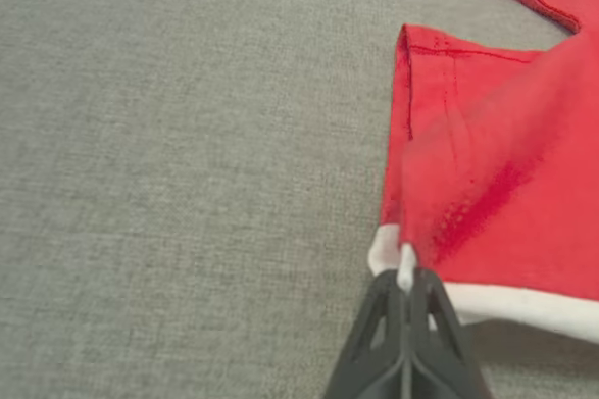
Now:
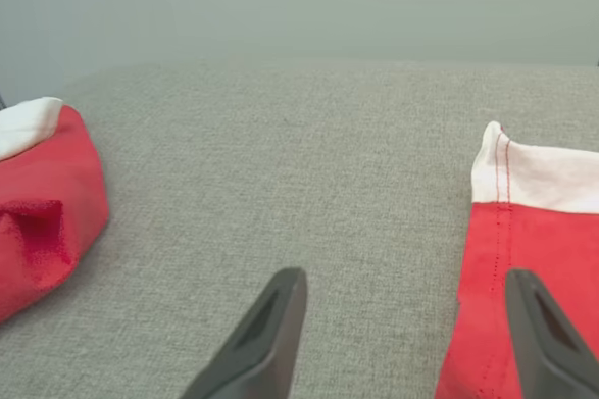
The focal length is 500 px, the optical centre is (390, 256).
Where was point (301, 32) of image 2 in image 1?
out of view
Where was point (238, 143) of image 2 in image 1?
out of view
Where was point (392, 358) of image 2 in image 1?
[274, 307]
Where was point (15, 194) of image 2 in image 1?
out of view
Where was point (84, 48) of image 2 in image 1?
out of view
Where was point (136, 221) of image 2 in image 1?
out of view
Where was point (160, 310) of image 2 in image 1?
out of view
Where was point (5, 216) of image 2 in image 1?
out of view
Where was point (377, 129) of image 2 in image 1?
out of view
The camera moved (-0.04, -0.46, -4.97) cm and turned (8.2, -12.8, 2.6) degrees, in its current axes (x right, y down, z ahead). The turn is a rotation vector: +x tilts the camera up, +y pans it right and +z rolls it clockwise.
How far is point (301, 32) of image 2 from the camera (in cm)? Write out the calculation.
Match in image 1: out of view, so can't triangulate
Estimated depth ≈ 63.9 cm
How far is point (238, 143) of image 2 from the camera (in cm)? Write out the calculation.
Match in image 1: out of view, so can't triangulate
Estimated depth ≈ 27.2 cm
